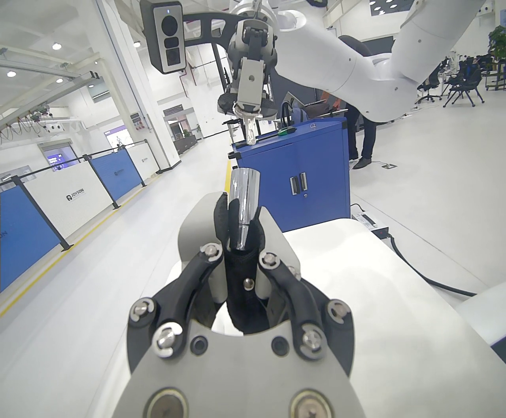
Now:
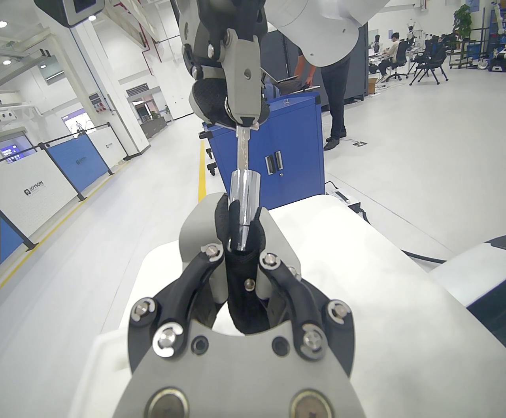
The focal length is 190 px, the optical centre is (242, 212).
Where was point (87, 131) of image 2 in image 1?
[126, 146]
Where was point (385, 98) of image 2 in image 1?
[417, 120]
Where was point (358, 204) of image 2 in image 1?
[386, 229]
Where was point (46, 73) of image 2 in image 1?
[93, 92]
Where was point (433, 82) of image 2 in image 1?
[468, 104]
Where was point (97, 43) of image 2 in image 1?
[140, 67]
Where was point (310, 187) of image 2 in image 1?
[335, 210]
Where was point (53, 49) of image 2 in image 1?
[101, 71]
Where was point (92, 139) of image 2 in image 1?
[130, 153]
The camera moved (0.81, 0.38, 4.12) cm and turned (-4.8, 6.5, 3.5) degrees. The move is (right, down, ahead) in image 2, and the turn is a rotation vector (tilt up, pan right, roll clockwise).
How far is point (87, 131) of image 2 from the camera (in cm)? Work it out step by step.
Same point in image 1: (126, 146)
Lens distortion: too large to triangulate
Estimated depth ≈ 432.3 cm
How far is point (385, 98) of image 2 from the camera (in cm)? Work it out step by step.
Same point in image 1: (417, 120)
Lens distortion: too large to triangulate
Estimated depth ≈ 374.7 cm
